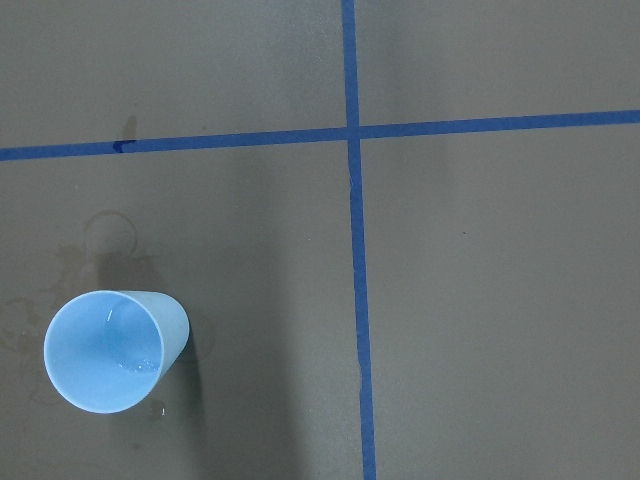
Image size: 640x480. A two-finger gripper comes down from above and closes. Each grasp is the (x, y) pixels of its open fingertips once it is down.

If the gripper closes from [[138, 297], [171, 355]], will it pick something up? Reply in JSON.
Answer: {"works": false, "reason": "too_narrow"}

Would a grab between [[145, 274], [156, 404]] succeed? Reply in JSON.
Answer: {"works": true}

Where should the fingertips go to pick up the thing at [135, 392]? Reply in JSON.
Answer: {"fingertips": [[130, 275], [179, 377]]}

